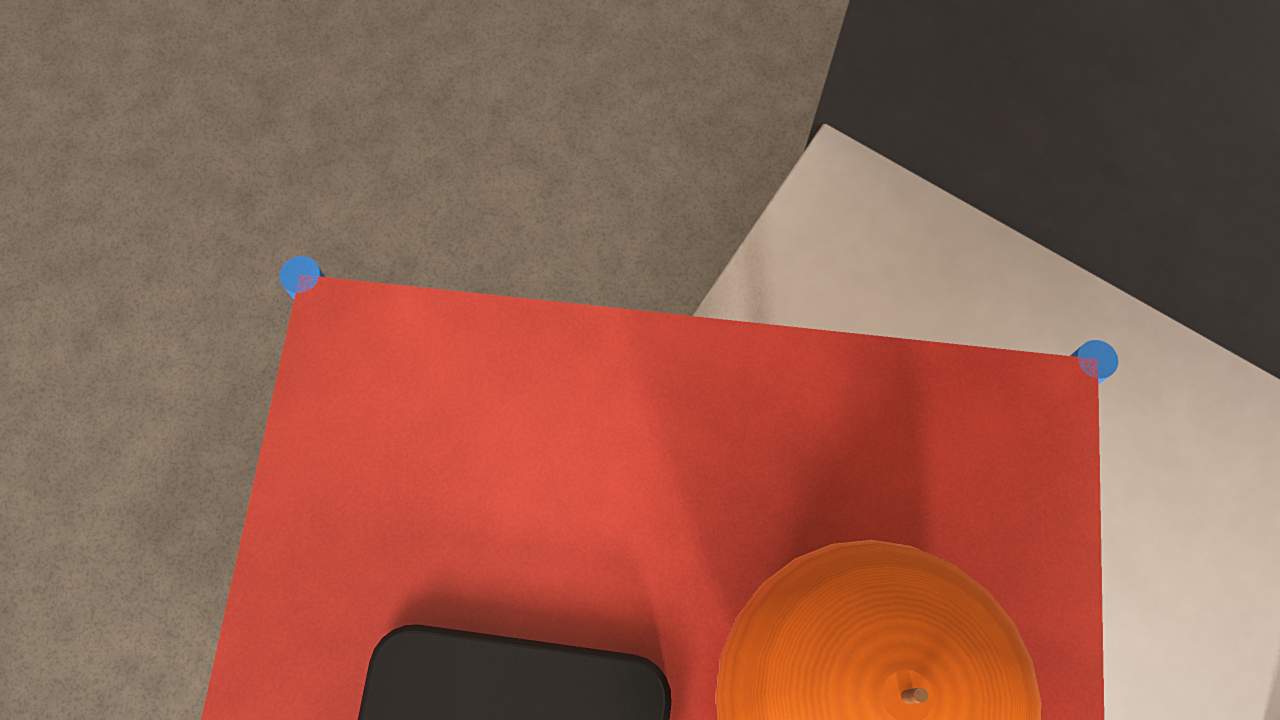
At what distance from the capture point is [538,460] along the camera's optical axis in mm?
281

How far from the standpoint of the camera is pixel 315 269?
296 mm

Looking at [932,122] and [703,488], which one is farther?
[932,122]

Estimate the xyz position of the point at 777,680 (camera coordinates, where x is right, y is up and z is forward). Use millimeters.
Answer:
(26, -61, 213)

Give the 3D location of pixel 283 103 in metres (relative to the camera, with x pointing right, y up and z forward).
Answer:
(-0.666, 0.479, 2.094)

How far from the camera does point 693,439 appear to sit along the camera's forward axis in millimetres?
283

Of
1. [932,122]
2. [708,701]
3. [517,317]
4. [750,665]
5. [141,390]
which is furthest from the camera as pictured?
[141,390]

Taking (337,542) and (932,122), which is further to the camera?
(932,122)

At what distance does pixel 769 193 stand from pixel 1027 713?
6.146ft

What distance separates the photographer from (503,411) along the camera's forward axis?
28.5 cm

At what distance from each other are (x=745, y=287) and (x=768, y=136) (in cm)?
116.2

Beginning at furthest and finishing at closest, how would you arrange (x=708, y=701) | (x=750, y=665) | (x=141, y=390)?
(x=141, y=390) > (x=708, y=701) > (x=750, y=665)

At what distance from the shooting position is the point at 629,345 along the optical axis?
290mm

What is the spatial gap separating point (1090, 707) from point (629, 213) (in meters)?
1.803

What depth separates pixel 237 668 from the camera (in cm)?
26.5

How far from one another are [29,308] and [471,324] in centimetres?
196.3

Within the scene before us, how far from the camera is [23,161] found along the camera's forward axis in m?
2.052

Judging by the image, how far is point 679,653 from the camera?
26.6 centimetres

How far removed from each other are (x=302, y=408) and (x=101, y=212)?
1.969m

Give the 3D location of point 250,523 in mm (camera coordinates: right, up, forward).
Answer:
(-96, -40, 275)

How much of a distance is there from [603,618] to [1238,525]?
823 mm

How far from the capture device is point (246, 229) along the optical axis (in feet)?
6.605
